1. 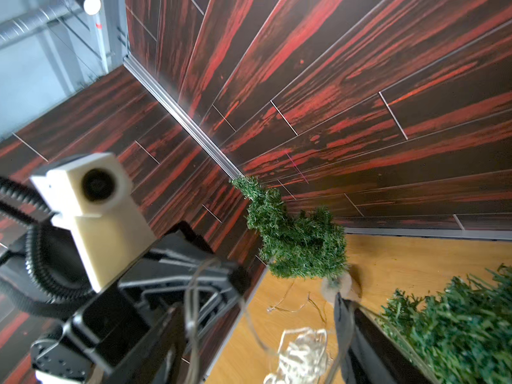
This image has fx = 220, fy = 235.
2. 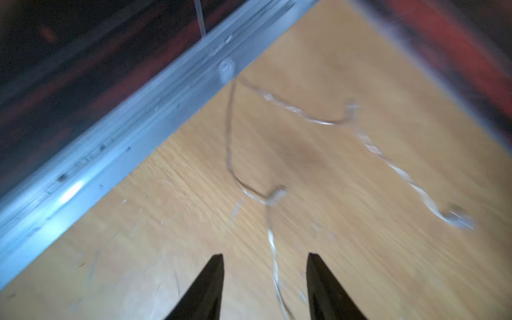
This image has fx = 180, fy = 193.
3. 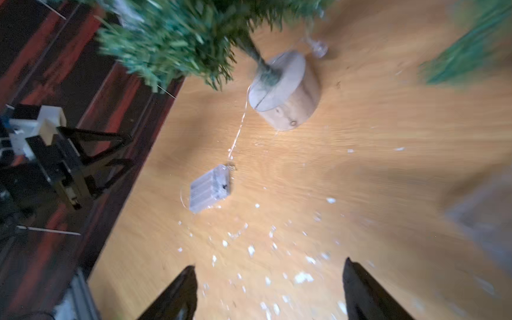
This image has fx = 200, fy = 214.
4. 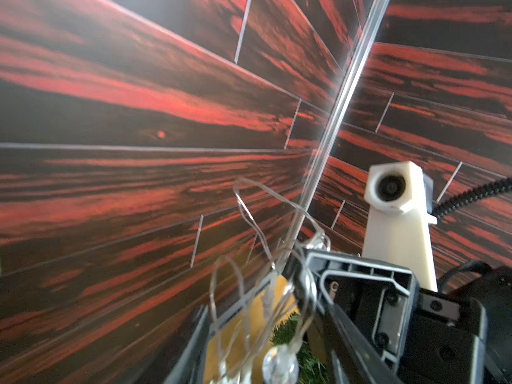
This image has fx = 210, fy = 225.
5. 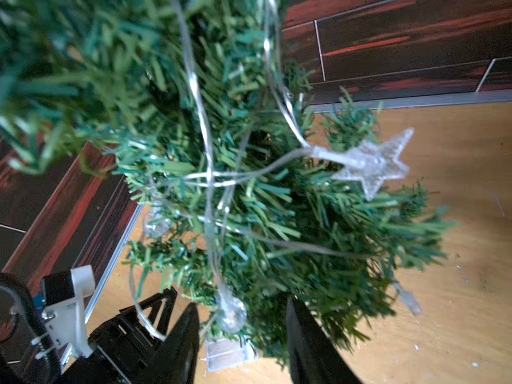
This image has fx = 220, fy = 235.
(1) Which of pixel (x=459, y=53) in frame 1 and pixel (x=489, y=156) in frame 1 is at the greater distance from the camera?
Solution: pixel (x=489, y=156) in frame 1
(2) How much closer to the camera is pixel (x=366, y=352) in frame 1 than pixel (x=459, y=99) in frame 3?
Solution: 10.1 centimeters
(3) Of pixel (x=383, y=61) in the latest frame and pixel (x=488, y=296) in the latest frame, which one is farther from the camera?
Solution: pixel (x=383, y=61) in the latest frame
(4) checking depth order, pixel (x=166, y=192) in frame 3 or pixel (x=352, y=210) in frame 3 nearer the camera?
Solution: pixel (x=352, y=210) in frame 3
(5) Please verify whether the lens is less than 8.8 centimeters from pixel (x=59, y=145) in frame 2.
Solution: no
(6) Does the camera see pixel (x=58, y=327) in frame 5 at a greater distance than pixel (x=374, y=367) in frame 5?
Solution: no
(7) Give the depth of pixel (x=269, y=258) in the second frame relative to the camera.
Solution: about 17.9 centimeters
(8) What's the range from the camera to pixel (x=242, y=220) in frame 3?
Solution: about 28.2 centimeters
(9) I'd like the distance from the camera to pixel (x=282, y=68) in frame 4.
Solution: about 38.4 centimeters
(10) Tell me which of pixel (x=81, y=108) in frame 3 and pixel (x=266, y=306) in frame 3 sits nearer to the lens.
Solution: pixel (x=266, y=306) in frame 3
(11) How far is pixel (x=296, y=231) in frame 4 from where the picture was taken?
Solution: about 84.7 centimeters
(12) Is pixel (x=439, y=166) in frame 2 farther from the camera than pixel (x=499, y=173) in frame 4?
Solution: no
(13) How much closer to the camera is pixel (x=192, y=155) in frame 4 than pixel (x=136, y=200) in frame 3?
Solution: 21.5 centimeters
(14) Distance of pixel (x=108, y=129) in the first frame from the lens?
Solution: about 79.2 centimeters
